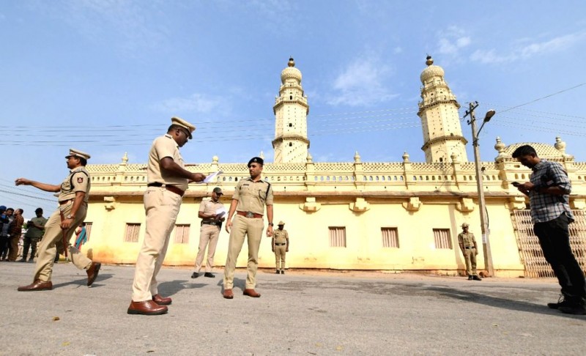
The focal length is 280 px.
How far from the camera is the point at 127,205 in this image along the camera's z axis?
13227mm

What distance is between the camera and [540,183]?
3.55m

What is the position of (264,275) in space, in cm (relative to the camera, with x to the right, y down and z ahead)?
(-83, 289, 829)

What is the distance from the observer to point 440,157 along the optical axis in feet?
94.3

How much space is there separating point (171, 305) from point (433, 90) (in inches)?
1413

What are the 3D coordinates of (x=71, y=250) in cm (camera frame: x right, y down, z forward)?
(-318, 104, 402)

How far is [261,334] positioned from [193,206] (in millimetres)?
11593

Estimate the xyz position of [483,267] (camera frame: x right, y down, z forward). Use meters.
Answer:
(7.89, 3.68, 11.59)

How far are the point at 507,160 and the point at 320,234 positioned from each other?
9.58m

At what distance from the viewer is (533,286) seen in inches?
278

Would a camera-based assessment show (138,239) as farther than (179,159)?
Yes

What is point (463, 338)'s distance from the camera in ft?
7.05

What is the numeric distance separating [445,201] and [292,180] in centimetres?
697

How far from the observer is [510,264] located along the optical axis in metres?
11.6

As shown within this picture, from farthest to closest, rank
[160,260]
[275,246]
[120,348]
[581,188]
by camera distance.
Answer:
[581,188] → [275,246] → [160,260] → [120,348]

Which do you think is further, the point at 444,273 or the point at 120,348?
the point at 444,273

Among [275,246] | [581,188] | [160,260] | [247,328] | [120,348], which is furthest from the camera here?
[581,188]

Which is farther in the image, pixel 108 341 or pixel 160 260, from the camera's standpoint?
pixel 160 260

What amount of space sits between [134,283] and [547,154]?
18812mm

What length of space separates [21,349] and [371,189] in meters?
12.7

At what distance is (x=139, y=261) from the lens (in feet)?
8.63

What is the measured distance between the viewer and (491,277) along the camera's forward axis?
10.7 metres

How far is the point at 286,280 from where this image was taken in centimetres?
676
